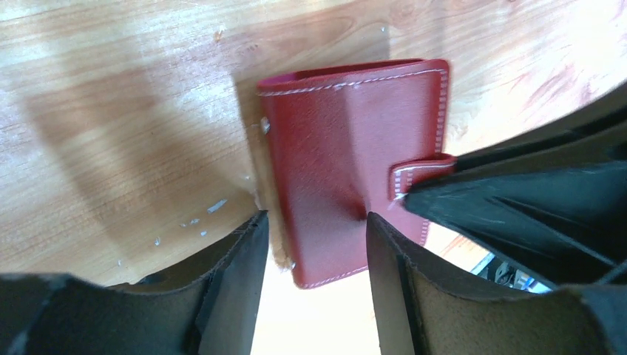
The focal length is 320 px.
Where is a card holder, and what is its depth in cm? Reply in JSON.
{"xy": [356, 115], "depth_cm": 12.6}
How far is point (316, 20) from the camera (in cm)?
13.4
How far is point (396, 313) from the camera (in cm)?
9.2
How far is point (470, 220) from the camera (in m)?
0.146
